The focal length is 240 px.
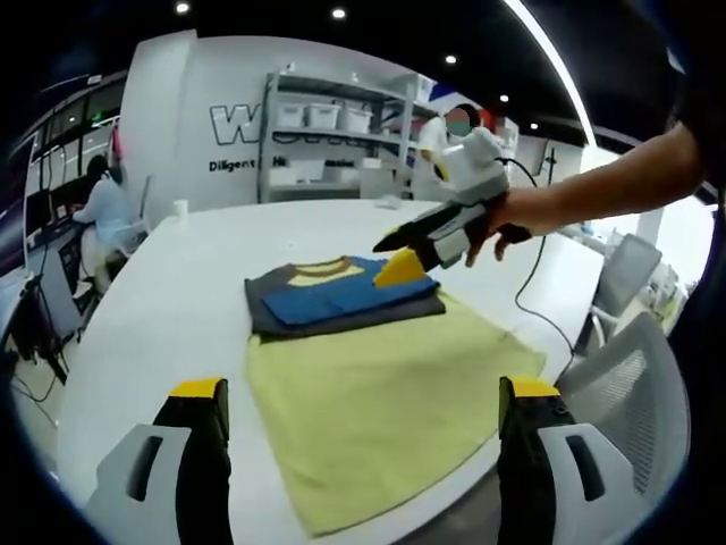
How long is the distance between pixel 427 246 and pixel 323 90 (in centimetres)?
275.4

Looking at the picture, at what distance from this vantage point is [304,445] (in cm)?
16.7

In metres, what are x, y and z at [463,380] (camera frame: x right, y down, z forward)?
(0.115, 0.131, 0.252)

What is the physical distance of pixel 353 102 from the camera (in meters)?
2.53

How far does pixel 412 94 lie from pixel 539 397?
3.07m

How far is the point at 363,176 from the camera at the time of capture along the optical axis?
91.82 inches

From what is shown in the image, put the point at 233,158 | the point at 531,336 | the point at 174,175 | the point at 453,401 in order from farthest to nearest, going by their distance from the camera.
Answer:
the point at 233,158
the point at 174,175
the point at 531,336
the point at 453,401

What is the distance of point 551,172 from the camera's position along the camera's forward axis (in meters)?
1.58

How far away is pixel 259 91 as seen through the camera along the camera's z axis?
1.89 metres

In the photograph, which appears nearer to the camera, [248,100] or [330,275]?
[330,275]

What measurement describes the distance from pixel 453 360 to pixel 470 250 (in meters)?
0.14

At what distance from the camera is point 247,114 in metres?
1.95

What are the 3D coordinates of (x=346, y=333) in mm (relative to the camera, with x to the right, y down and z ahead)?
(-28, 82, 316)

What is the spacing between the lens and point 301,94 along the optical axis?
2.15 m

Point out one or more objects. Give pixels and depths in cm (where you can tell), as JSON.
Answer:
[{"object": "folded garment", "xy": [338, 300], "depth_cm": 37.7}, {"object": "white table", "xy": [148, 329]}, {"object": "yellow-green template", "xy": [386, 403], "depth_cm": 22.1}]

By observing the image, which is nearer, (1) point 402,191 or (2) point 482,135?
(2) point 482,135

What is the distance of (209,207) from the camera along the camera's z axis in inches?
83.90

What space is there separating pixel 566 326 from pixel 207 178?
2892 millimetres
